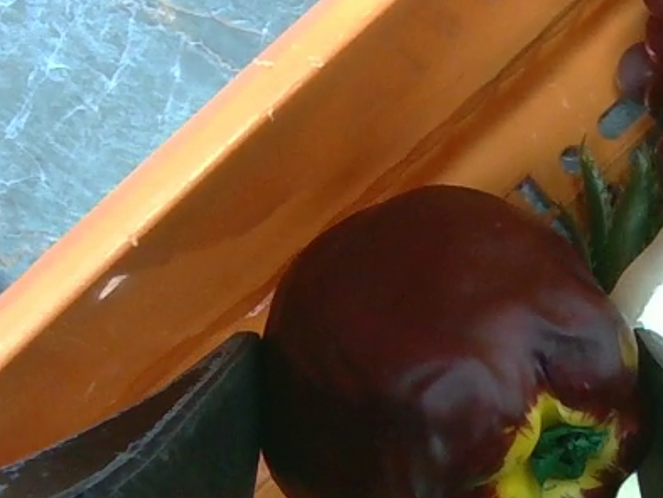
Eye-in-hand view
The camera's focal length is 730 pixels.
The distance between the camera and the surface at (230, 129) comes out to 9.3 centimetres.
Measured in 3D, the distance from the surface at (344, 303) to the surface at (626, 412) is 5.0 centimetres.
The distance between the camera and the dark red apple at (441, 377) comes out to 10.6 centimetres.
The distance separating the dark red apple at (441, 377) and the surface at (383, 492) is roughly 2.1 centimetres.
The depth of the surface at (294, 149) is 11.4 centimetres.
